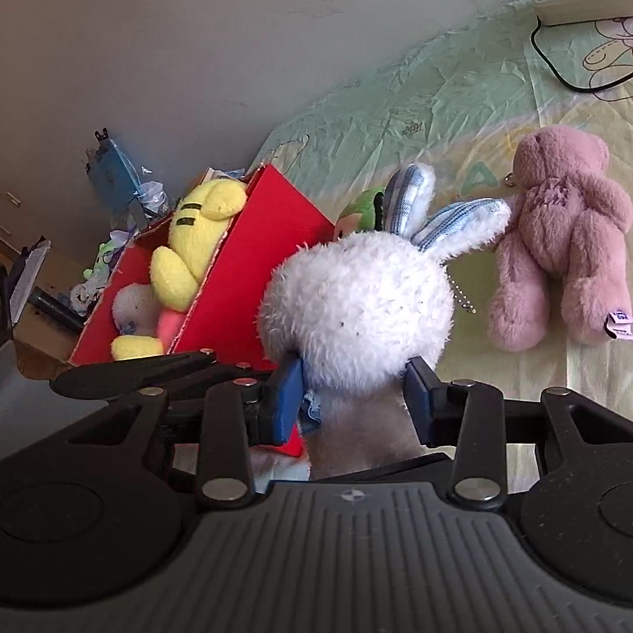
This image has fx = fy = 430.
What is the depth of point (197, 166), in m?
1.024
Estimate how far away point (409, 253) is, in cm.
14.9
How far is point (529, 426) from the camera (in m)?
0.084
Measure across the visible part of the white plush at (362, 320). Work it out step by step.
Real span: about 6.4 cm
Endpoints: (268, 286), (441, 350)
Span in pixels = sqrt((441 - 268)^2 + (350 - 286)^2) = 184 px
